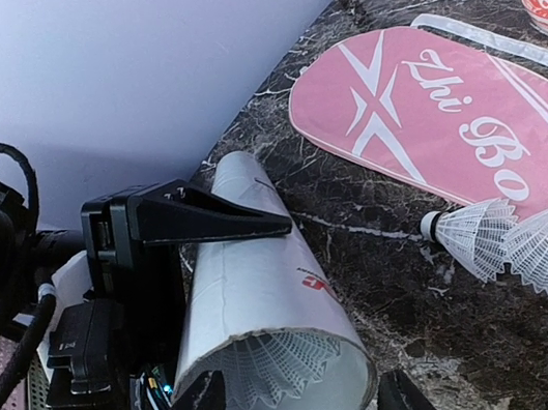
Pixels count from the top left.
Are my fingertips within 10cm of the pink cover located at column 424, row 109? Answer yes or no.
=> No
